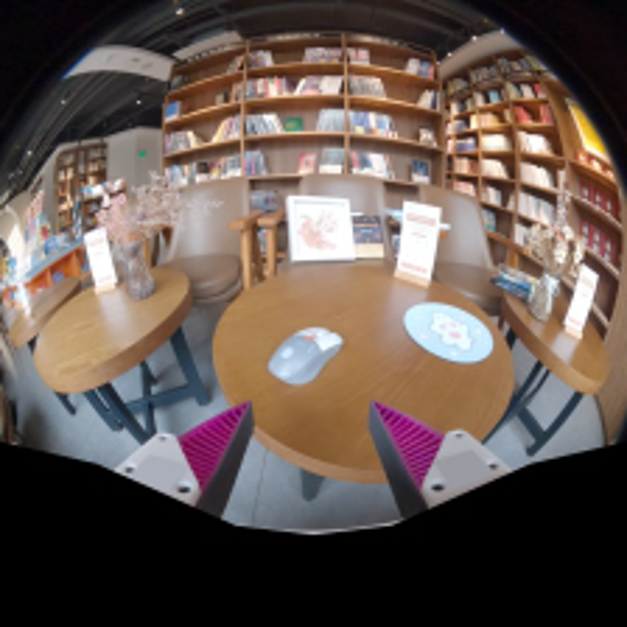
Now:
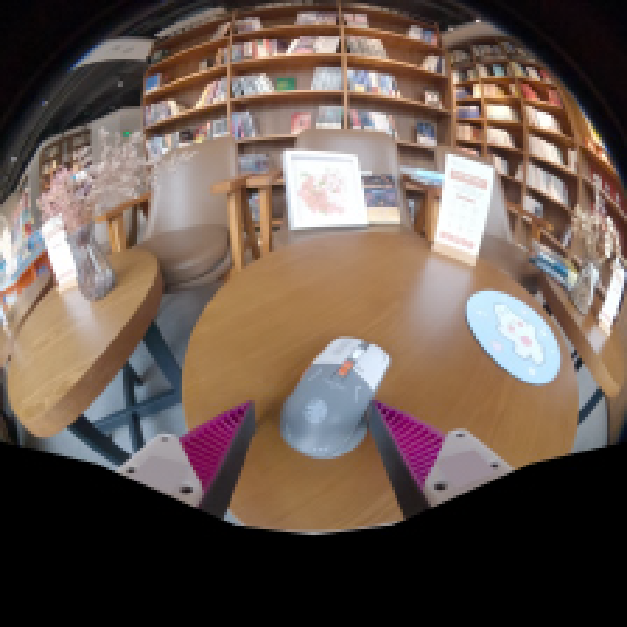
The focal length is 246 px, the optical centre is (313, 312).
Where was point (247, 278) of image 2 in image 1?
[254, 294]
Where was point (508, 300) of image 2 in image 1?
[448, 309]
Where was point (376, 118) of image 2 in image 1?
[374, 159]
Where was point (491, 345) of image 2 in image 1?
[419, 336]
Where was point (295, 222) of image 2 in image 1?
[295, 256]
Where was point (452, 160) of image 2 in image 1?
[408, 206]
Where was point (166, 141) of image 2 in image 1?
[184, 171]
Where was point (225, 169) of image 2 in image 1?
[239, 207]
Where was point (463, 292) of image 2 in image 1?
[408, 304]
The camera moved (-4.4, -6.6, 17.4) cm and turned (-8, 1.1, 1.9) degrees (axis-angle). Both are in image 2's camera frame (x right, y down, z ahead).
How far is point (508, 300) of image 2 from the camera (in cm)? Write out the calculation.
In image 1: (448, 309)
Lens distortion: too large to triangulate
Depth ≈ 32.8 cm
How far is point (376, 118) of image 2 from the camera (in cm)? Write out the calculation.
In image 1: (374, 159)
Lens distortion: too large to triangulate
Depth ≈ 133.8 cm
